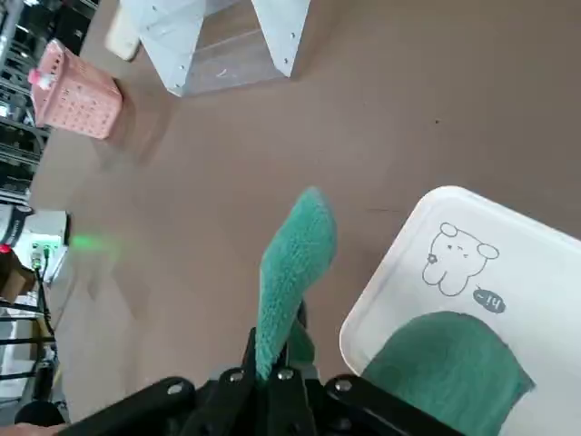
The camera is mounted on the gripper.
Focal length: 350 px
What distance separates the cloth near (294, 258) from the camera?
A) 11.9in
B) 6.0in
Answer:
B) 6.0in
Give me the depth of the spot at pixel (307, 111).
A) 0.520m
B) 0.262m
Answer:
A) 0.520m
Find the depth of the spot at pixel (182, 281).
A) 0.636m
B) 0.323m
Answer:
A) 0.636m
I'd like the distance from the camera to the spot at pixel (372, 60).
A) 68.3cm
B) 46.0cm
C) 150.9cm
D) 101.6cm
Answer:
B) 46.0cm
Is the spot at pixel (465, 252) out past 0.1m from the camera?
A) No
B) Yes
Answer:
B) Yes
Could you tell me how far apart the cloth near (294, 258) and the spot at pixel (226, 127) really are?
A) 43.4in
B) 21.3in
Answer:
B) 21.3in
